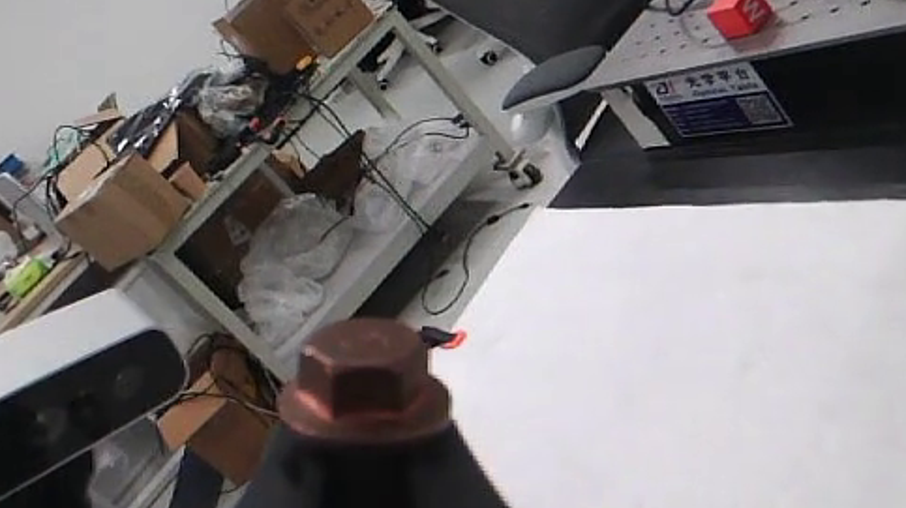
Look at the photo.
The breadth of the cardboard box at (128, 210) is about 0.33m.
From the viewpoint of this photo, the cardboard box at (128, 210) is 2.64m away.
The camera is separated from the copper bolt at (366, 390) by 0.10m.
